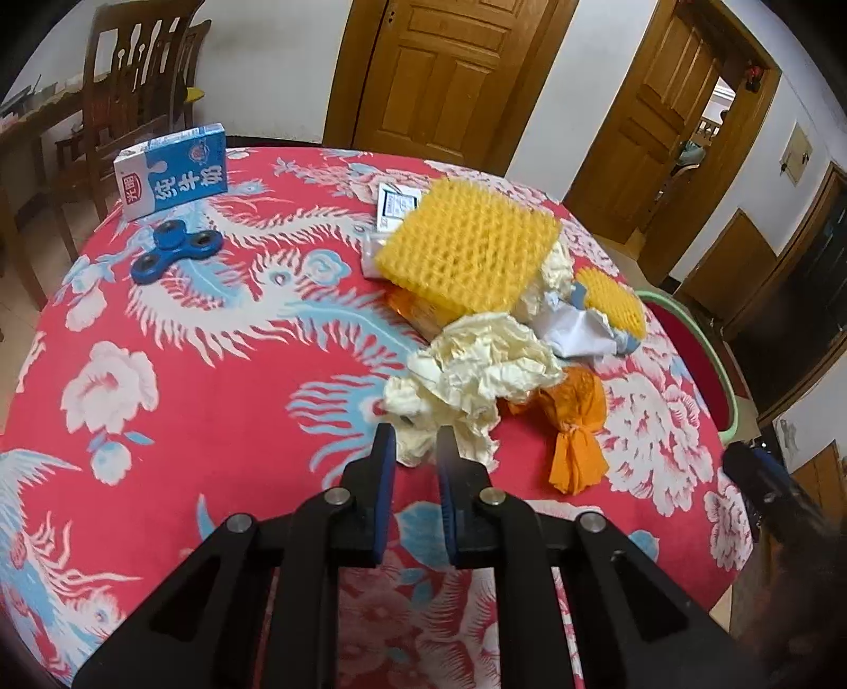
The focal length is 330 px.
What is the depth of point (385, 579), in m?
0.106
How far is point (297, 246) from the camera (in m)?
0.211
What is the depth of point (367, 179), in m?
0.307
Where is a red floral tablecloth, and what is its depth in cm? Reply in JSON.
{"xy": [212, 424], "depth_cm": 12.5}
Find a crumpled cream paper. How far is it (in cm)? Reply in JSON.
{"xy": [466, 371], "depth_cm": 12.3}
